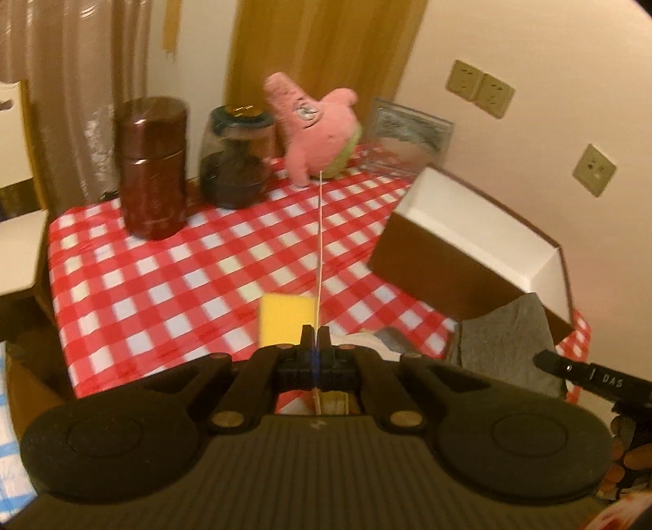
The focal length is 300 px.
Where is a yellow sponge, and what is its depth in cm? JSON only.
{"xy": [284, 315], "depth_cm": 34.5}
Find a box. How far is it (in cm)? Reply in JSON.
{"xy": [451, 245], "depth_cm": 36.9}
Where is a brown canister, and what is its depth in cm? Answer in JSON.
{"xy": [150, 129], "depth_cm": 30.6}
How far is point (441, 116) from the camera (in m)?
0.678
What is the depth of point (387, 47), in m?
0.600
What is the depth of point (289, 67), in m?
0.498
